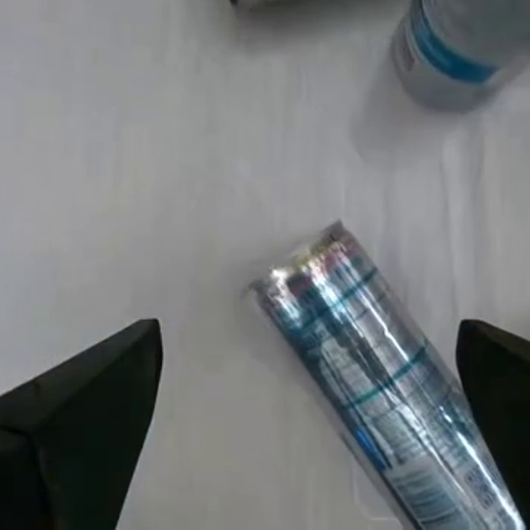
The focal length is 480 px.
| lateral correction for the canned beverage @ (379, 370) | right |
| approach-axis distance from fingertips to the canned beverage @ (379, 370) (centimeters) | 6 |
